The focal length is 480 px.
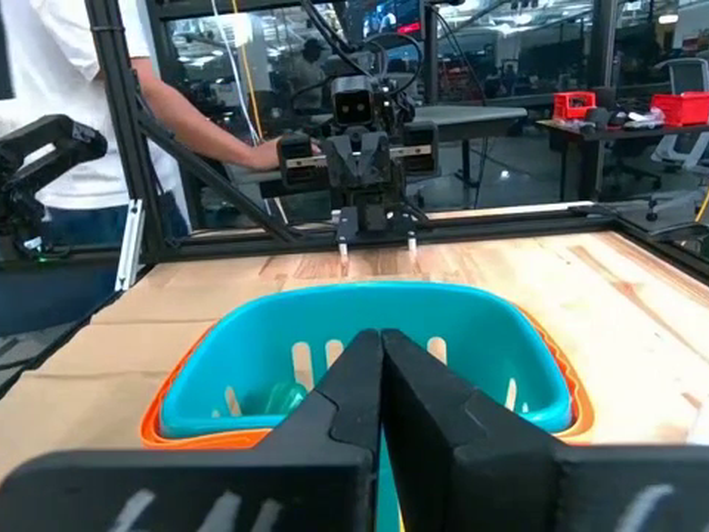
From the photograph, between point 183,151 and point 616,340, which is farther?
point 183,151

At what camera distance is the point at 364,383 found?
3.05 inches

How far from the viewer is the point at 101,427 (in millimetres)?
388

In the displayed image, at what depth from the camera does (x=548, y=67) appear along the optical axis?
363.5 cm

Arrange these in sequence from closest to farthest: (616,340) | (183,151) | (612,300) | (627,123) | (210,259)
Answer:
(616,340) < (612,300) < (183,151) < (210,259) < (627,123)

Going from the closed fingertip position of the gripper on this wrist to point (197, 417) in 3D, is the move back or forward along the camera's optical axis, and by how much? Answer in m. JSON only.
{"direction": "forward", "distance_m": 0.181}

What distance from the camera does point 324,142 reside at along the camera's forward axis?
0.551 meters

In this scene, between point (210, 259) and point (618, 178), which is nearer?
point (210, 259)

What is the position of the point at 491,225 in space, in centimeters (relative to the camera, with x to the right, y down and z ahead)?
(22.6, -6.8, 81.0)

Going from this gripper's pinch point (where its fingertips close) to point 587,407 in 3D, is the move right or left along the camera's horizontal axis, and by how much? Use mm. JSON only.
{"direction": "right", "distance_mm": 108}

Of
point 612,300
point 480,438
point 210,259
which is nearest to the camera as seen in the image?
point 480,438

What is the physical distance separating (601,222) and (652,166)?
11.889ft

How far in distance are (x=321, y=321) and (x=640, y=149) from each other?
4.121m

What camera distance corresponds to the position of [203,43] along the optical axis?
3.835m

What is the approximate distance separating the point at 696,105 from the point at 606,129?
0.385 m

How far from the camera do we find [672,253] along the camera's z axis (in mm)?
634

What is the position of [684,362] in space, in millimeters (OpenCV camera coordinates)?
(283, 83, 420)

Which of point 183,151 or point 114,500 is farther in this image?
point 183,151

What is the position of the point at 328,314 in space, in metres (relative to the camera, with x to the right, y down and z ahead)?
(-0.020, 0.037, 0.371)

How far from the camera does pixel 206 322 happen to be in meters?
0.561

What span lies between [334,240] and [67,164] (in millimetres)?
394

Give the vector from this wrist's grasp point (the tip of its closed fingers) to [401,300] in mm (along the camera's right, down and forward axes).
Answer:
(28, 8, 256)

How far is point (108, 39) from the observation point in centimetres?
67.7

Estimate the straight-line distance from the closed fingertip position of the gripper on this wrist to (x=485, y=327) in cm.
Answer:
26.0

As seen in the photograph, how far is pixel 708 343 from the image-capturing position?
44.7cm

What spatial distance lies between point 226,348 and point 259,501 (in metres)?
0.323

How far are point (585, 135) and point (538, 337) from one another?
8.112ft
